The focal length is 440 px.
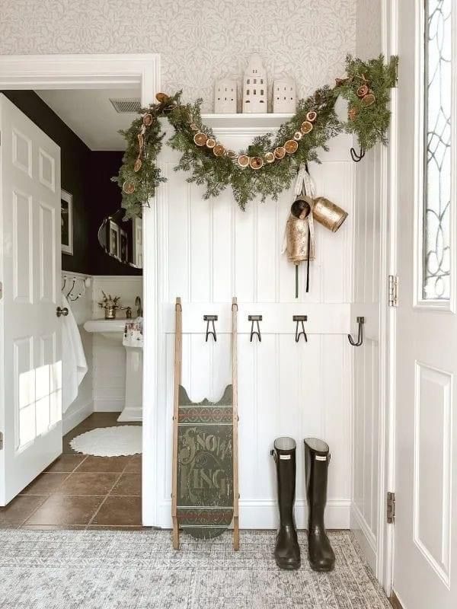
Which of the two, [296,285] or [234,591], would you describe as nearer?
[234,591]

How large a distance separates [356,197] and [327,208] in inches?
6.4

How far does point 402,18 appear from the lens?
4.96ft

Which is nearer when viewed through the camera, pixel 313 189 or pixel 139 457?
pixel 313 189

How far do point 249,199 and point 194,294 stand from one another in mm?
497

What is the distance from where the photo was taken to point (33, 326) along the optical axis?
2596 mm

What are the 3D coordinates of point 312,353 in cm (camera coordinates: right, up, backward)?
(39, -23, -205)

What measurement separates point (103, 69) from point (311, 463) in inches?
77.3

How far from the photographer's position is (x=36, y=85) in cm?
209

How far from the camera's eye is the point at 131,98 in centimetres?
320

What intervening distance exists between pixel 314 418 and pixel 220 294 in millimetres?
720

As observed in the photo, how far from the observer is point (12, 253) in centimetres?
239

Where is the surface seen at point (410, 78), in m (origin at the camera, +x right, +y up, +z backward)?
(0.60, 0.74, -1.45)

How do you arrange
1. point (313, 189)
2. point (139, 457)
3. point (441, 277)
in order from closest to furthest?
point (441, 277)
point (313, 189)
point (139, 457)

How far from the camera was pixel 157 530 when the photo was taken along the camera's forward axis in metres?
2.05

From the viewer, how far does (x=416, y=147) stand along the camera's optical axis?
4.63 ft

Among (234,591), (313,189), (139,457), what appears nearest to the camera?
(234,591)

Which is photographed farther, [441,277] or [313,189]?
[313,189]

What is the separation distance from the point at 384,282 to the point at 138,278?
310cm

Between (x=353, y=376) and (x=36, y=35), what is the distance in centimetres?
212

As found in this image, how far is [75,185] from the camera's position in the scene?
3986 millimetres

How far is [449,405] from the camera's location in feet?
3.93

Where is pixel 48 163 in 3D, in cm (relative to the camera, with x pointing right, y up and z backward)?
(-116, 91, -286)
